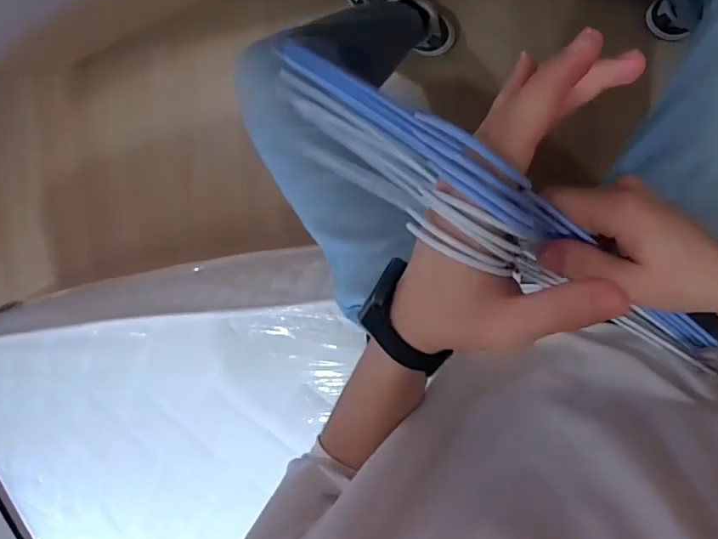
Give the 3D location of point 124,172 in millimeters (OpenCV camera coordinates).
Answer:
(-600, -260, 1212)

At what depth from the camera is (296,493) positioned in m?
0.324

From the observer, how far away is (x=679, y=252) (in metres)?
0.247

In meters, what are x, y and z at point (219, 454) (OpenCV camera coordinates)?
(-0.231, 0.273, 0.768)

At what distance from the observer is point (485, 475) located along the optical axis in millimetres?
287

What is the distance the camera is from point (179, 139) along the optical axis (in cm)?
116.8

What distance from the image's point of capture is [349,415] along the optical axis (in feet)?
1.144

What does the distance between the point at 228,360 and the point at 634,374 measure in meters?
0.525

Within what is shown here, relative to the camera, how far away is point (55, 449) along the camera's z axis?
0.917m

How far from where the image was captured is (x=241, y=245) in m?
1.148

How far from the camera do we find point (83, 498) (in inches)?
37.48

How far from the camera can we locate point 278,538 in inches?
11.26

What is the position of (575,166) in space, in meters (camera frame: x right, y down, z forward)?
(0.421, -0.221, 0.979)
